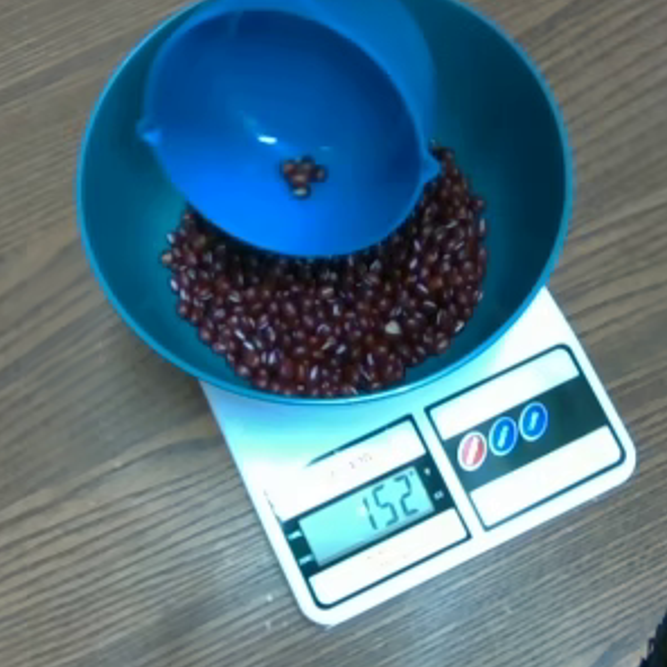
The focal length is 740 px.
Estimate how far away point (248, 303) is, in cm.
28.8
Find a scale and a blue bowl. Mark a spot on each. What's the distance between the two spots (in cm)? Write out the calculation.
Scale: at (397, 483), depth ≈ 29.9 cm
Blue bowl: at (499, 120), depth ≈ 27.8 cm
Gap across the image ≈ 14.5 cm
Depth gap = 29.9 − 27.8 = 2.1 cm
Straight-line distance = √(gap across the image² + depth gap²) = √(14.5² + 2.1²) = 14.7 cm
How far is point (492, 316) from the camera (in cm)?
26.2
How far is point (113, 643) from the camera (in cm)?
30.0
